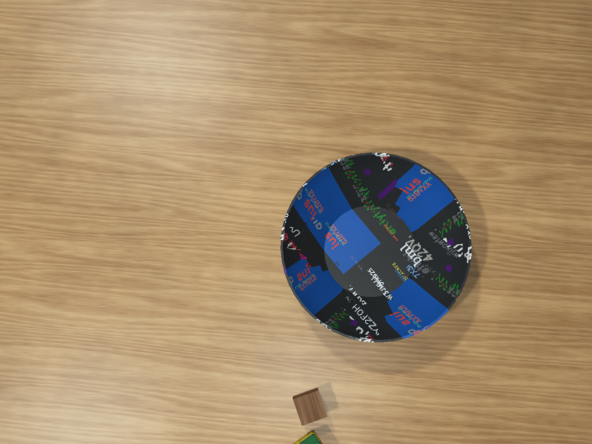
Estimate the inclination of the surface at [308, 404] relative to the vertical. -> 90°
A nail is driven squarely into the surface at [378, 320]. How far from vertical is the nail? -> 49°
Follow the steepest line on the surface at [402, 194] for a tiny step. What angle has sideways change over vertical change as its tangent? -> 42°
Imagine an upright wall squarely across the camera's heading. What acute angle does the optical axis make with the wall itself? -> 9°
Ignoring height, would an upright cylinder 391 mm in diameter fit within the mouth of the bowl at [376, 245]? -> no
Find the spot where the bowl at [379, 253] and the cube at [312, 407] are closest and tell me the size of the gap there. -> 72 mm
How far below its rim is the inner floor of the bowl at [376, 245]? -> 56 mm
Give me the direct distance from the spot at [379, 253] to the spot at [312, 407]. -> 190 mm
